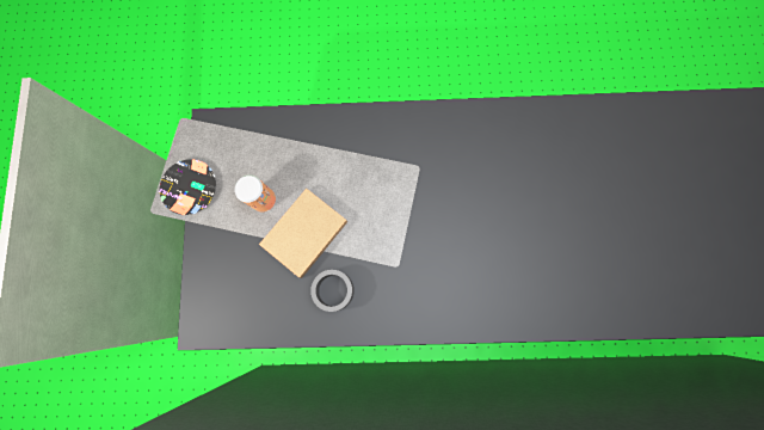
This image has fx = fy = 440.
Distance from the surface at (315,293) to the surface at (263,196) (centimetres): 26.1 cm
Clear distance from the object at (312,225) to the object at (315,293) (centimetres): 3.4 cm
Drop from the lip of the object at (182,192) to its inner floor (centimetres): 1.4 cm
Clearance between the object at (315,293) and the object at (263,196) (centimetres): 21.8 cm
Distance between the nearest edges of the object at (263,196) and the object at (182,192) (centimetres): 8.9 cm
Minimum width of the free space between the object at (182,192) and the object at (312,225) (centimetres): 17.5 cm
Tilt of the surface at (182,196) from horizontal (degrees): 0 deg
